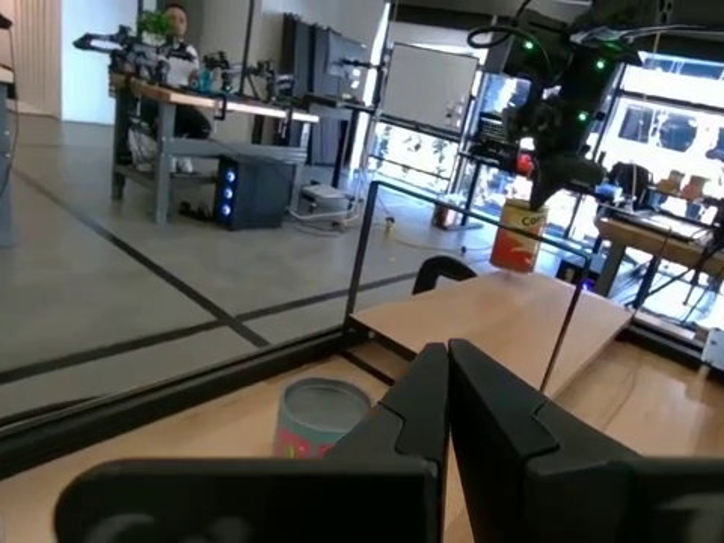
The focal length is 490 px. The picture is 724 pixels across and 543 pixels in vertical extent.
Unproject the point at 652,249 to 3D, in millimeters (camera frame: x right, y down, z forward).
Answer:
(1113, -84, 1784)

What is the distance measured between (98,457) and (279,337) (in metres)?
1.974

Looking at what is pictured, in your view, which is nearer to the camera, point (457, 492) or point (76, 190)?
point (457, 492)

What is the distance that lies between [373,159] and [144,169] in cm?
196.3

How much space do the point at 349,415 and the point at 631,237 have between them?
1842mm

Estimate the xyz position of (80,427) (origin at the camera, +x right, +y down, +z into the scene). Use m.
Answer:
(-0.179, 0.100, 0.324)

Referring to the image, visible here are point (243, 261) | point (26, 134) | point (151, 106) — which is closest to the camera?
point (243, 261)

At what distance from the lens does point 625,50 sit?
533 mm

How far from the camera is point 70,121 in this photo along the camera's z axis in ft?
17.589

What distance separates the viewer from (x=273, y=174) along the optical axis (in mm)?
3689

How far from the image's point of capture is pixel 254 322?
237.5 cm

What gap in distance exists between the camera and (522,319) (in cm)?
57.0

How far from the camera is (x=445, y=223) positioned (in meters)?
4.775

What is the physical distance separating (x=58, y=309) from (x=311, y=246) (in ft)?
5.867

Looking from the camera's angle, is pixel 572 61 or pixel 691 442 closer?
pixel 691 442

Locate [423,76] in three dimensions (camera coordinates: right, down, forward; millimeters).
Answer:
(520, -1641, 4090)

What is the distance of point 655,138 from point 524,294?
384.4cm

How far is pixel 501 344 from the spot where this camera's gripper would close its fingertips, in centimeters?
40.7

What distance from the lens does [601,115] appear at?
0.566 metres

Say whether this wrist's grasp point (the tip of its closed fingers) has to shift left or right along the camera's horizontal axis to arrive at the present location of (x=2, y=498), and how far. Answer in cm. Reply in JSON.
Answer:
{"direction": "left", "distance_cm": 21.7}

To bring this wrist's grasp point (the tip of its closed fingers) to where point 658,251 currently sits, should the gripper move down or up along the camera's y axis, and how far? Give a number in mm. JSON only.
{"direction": "up", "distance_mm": 98}

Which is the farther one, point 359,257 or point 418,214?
point 418,214

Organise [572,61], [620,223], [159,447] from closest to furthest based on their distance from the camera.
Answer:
[159,447], [572,61], [620,223]

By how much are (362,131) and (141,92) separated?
6.774ft

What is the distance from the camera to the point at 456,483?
1.159 ft

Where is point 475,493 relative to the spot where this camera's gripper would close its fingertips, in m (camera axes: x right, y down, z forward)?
(0.000, 0.016, -0.029)

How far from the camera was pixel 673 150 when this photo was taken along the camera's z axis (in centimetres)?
363.0
